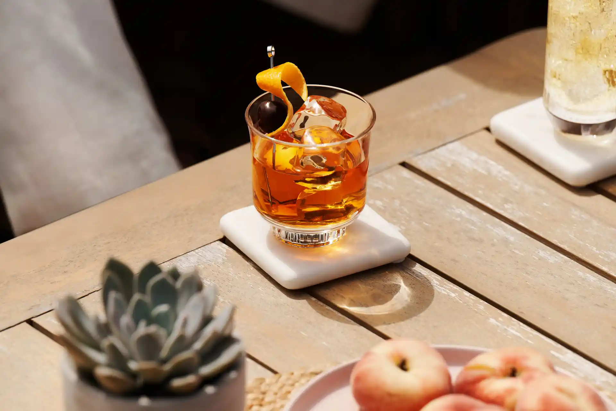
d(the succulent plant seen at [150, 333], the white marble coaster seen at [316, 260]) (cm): 25
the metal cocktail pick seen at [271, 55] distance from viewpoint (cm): 86
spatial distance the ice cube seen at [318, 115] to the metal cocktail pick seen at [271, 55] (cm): 5
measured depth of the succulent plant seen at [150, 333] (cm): 63
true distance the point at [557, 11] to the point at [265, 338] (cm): 35
